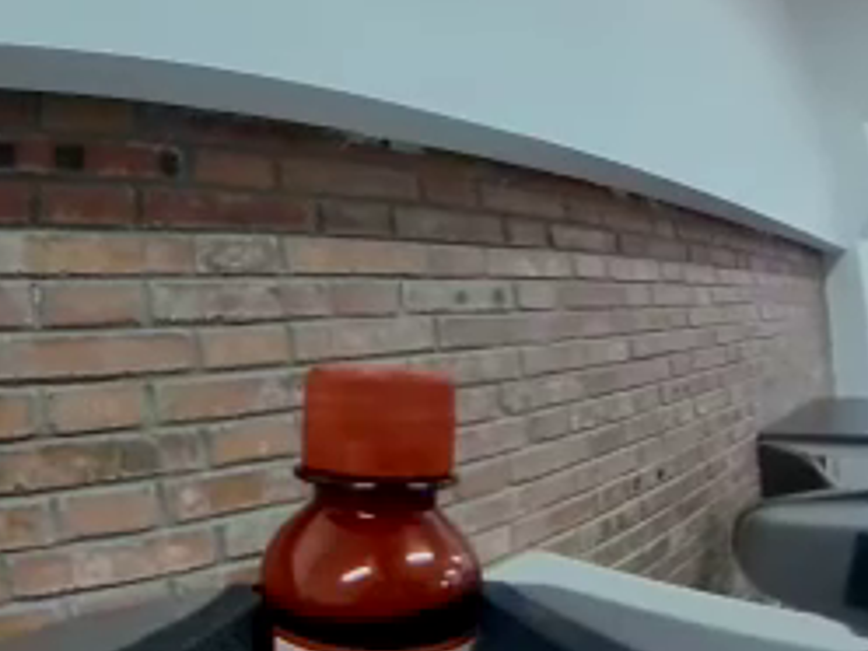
What's the grasp width for the lid near (x=369, y=418)? Answer in metres.
Answer: I'd estimate 0.027 m.
